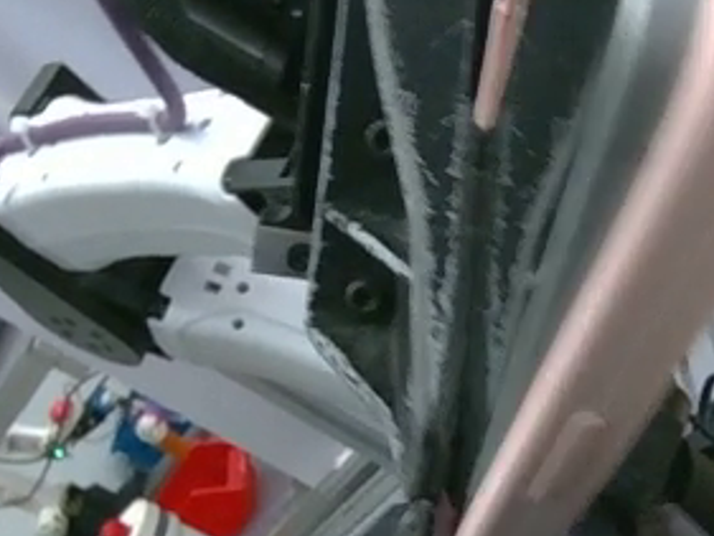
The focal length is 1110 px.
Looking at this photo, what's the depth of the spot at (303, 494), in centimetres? 124.4 cm
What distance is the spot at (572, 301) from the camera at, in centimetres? 9.1 cm
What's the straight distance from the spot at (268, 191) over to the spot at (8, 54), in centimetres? 57.6 cm
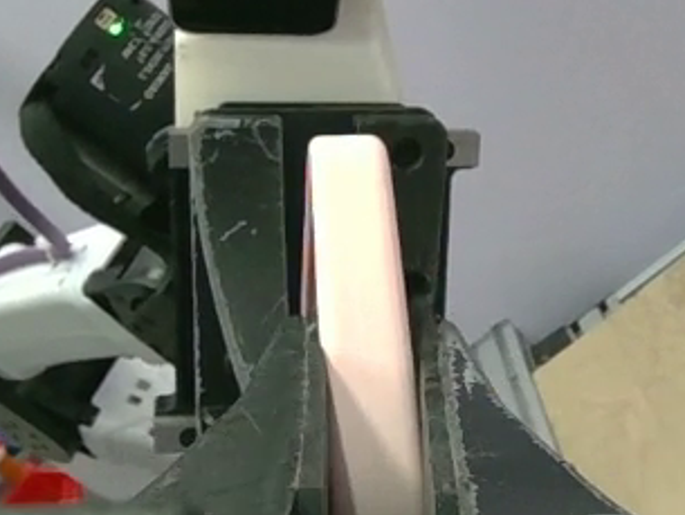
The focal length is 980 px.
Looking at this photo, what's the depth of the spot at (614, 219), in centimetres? 80.7 cm
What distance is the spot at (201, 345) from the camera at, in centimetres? 23.4 cm
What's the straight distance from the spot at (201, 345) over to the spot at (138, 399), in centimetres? 36.6 cm
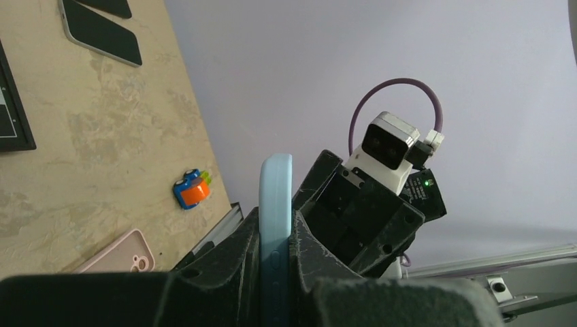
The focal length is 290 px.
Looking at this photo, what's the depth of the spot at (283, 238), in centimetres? 10.5 cm
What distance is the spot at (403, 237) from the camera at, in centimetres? 24.3 cm
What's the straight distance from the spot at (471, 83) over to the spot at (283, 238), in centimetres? 75.9 cm
